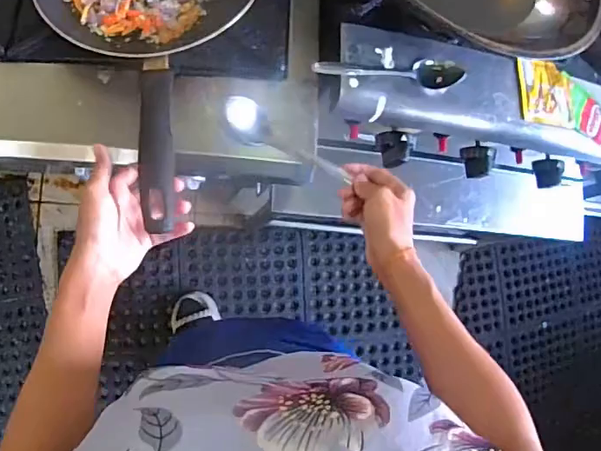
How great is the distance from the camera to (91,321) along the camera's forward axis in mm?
396

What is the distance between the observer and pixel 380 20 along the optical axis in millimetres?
610

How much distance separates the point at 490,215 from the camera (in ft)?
3.143

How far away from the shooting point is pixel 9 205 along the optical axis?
1.230 metres

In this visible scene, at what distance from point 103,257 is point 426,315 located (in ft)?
0.900

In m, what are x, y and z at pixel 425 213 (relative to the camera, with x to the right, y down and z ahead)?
(0.219, -0.022, 0.928)

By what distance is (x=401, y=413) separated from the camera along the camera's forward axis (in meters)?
0.243

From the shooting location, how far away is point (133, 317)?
1275 millimetres

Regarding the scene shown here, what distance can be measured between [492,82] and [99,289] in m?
0.500

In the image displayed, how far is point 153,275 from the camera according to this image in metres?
1.302

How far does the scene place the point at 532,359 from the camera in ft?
4.985

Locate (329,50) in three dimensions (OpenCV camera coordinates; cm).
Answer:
(3.6, -20.0, 59.3)

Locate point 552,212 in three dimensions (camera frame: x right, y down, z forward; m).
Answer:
(0.513, -0.027, 1.005)

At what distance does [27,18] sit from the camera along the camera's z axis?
0.518 m
